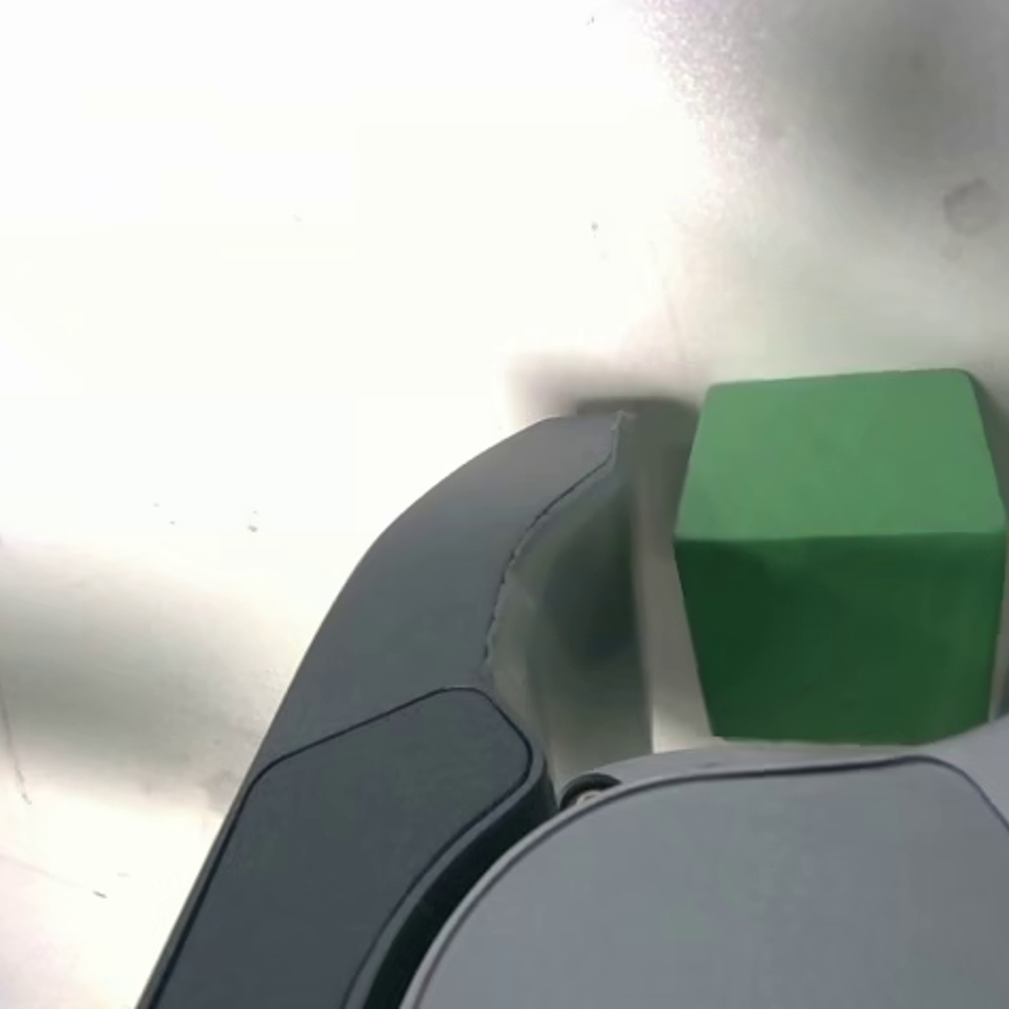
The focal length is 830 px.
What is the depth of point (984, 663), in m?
0.11
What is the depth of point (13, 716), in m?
0.25
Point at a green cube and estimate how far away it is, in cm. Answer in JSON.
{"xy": [839, 552], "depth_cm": 10.2}
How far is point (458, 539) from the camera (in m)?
0.09
